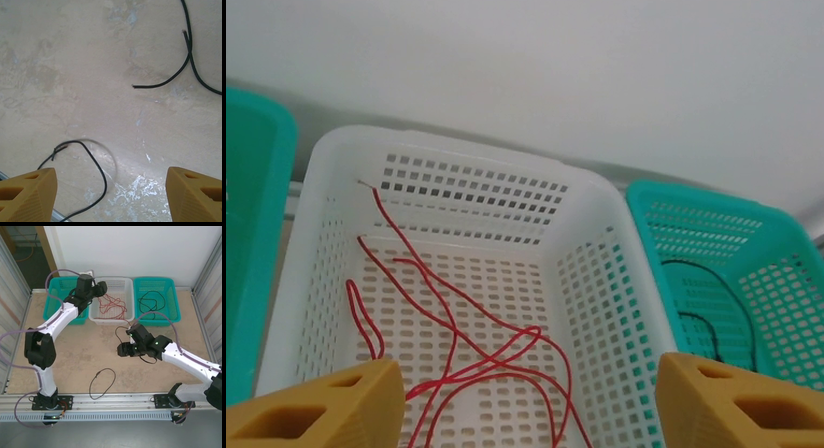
Query: Estimate the camera's range to point (x=226, y=205).
Result: 0.331 meters
Query: What's the camera's distance to point (x=303, y=238)?
Result: 0.248 meters
Query: Looking at this photo, is point (x=297, y=247) farther from the camera than point (x=678, y=168)?
Result: No
Query: Work out how far the white basket at (x=453, y=144) is from the camera's viewpoint.
Result: 0.345 meters
